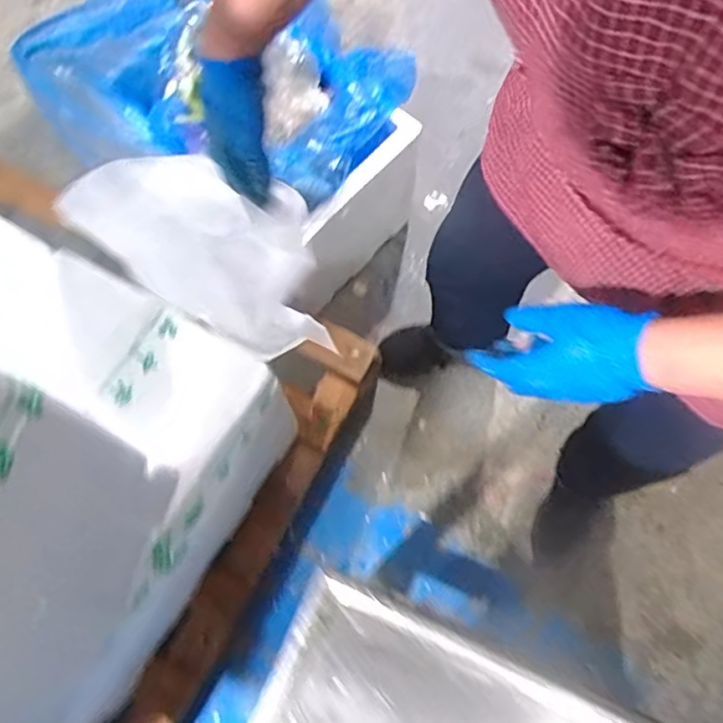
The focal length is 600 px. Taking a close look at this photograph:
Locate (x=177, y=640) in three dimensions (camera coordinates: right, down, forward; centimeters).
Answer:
(-30.6, 46.5, 100.7)

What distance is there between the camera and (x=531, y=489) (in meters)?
1.186

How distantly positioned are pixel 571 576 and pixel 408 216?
2.721 feet

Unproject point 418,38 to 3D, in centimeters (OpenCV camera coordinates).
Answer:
(15.3, -86.3, 161.4)

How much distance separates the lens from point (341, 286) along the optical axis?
1.334m

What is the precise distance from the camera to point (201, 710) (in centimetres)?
104.9

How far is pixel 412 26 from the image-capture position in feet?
5.265

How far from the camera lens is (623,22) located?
0.207 metres

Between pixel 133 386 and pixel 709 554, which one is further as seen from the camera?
pixel 709 554

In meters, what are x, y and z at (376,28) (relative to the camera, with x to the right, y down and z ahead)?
(0.040, -0.857, 1.554)

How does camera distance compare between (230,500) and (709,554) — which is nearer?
(230,500)

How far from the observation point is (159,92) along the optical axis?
3.713 feet

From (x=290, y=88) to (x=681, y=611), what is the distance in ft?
3.823

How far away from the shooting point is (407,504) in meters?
1.198

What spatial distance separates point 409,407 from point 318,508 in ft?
0.902

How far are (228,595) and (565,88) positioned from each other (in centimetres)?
100.3

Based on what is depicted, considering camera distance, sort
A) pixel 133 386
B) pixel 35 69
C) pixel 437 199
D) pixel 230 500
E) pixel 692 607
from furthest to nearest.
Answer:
1. pixel 437 199
2. pixel 692 607
3. pixel 35 69
4. pixel 230 500
5. pixel 133 386

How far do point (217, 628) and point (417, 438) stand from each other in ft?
1.674

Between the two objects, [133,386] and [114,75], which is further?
[114,75]

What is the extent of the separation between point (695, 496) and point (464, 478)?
448 millimetres

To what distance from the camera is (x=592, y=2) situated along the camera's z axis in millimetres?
209

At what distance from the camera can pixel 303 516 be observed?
3.848ft

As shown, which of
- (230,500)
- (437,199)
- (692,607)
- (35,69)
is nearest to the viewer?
(230,500)
